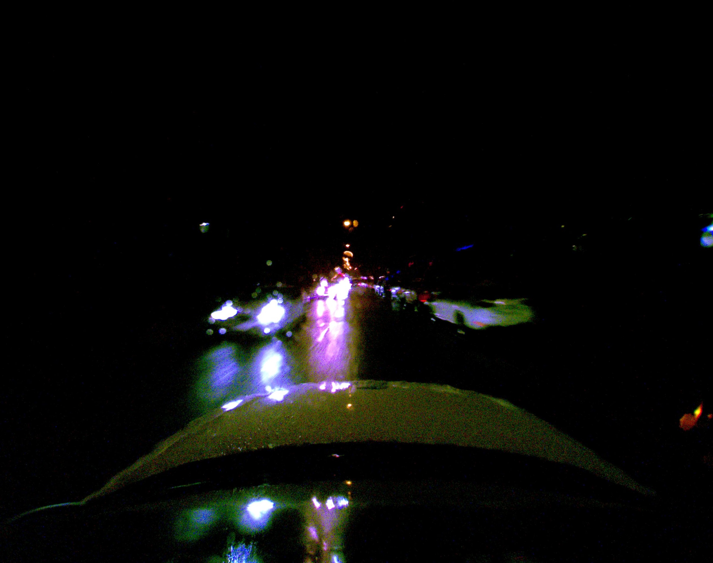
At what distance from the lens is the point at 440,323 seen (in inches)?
369

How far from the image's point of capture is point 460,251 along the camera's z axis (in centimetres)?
4195

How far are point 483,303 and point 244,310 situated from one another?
6.46 metres

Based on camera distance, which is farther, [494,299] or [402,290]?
[402,290]

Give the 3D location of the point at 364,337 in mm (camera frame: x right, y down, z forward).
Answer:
(87, 1550, 7202)

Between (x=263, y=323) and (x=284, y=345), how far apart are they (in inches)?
60.6

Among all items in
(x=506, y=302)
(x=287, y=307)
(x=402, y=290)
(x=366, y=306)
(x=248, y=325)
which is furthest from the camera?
(x=402, y=290)

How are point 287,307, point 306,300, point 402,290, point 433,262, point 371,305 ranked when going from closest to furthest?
point 287,307
point 306,300
point 371,305
point 402,290
point 433,262

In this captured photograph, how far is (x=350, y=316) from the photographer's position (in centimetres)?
1161

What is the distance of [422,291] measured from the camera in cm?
1263

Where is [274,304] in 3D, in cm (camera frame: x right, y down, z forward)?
(-261, 73, 803)

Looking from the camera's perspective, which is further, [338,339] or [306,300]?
[306,300]

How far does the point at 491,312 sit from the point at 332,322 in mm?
5789

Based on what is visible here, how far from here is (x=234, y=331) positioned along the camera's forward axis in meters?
7.44

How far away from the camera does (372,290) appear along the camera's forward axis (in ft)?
130

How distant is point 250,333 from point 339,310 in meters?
6.70

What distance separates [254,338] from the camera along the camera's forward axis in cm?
743

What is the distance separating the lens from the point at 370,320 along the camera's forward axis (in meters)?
10.2

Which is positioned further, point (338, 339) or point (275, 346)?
point (275, 346)

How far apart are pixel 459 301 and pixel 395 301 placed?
441 inches

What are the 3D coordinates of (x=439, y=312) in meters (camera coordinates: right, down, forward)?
(2.71, 1.12, 9.20)

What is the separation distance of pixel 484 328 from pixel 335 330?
4.21 m

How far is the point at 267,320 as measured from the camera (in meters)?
7.67
